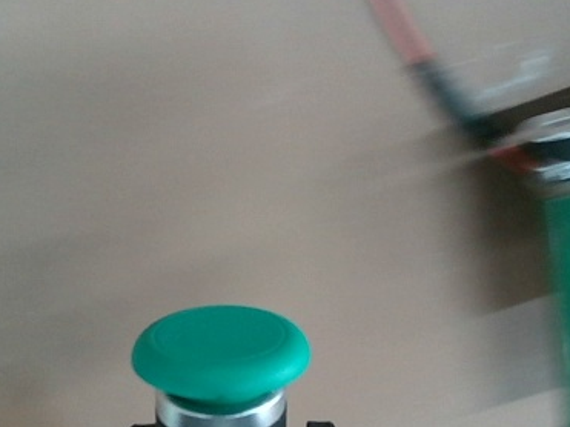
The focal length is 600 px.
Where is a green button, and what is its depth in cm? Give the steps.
Location: (223, 355)
Opposite edges: (132, 356), (309, 356)
Size in the image = 309 - 132 = 177 px
Real size ≈ 4.0 cm
Distance from the camera = focal length * real size / size in the image = 600 * 4.0 / 177 = 13.6 cm
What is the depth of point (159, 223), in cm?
29.6
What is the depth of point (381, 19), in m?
0.27
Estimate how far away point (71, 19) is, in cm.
25.2
